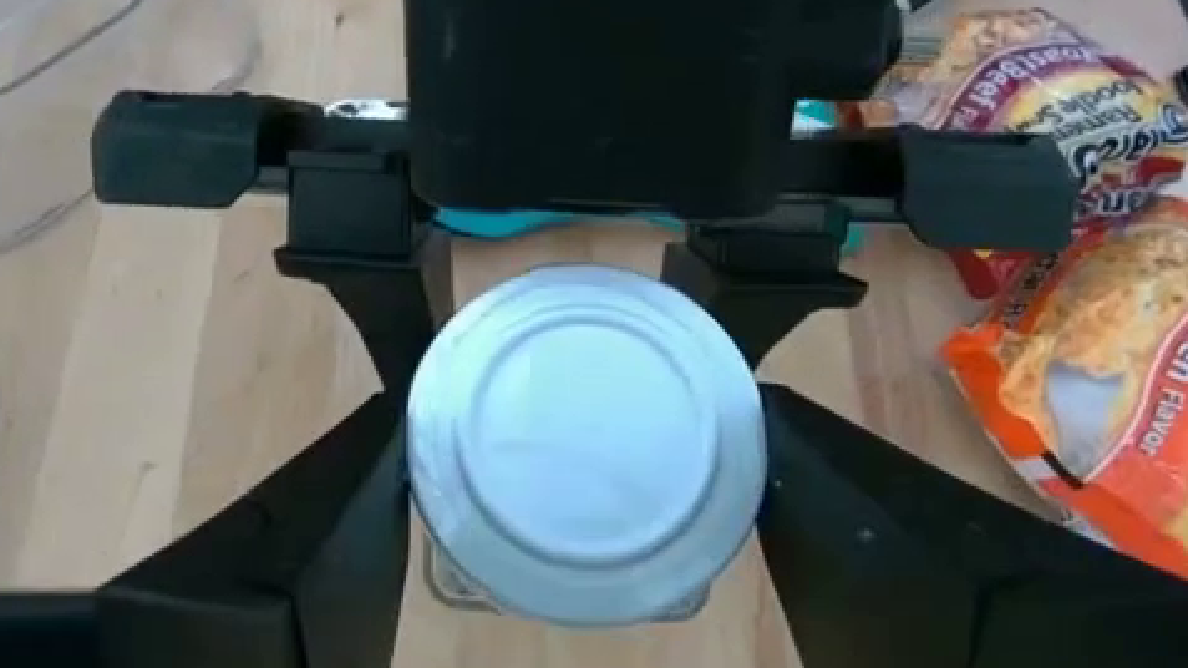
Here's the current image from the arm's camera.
need width of the round lid 4.1 centimeters
Find the depth of the round lid. 8.9 centimeters
